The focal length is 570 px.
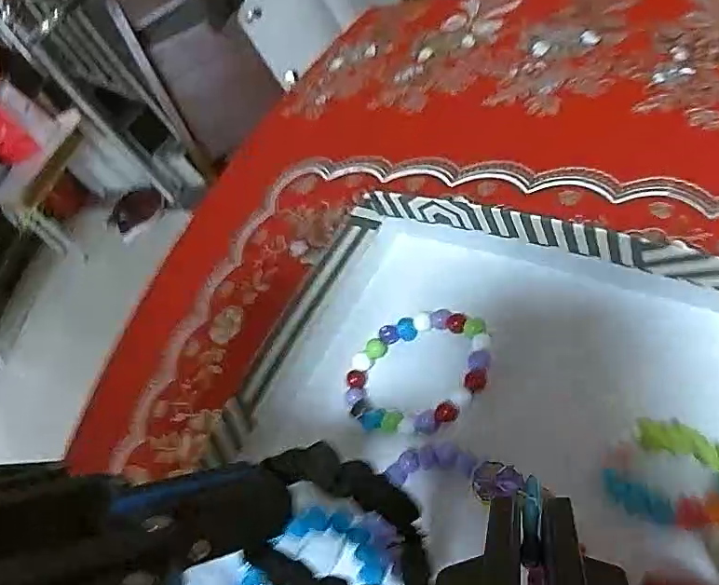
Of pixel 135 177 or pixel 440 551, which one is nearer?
pixel 440 551

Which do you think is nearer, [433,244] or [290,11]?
[433,244]

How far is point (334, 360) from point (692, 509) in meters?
0.18

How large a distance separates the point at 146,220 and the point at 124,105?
45.5 centimetres

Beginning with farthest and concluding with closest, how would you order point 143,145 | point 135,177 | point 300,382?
1. point 135,177
2. point 143,145
3. point 300,382

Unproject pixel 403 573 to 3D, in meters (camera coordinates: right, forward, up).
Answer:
(0.013, 0.203, -0.107)

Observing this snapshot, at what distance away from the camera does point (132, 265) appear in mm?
2044

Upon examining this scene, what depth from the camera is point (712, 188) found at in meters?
0.24

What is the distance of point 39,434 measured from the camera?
6.041ft

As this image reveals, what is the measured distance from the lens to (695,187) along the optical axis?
0.804 ft

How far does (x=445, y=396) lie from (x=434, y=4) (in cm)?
40.7

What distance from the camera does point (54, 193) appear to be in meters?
2.60

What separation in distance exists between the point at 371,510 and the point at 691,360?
14.1cm

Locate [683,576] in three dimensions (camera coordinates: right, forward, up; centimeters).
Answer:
(10.6, 15.5, -9.7)

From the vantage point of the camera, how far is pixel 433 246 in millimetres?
296

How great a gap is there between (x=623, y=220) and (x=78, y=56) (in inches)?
86.68

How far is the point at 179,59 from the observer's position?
89.9 cm

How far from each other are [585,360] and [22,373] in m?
2.54

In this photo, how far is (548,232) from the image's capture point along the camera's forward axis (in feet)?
0.77

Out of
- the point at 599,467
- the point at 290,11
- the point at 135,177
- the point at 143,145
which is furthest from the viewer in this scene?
the point at 135,177

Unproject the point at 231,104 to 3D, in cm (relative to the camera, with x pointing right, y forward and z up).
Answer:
(-22.8, 92.2, 31.4)

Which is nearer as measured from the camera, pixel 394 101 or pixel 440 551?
pixel 440 551

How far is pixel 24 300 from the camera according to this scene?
2594mm
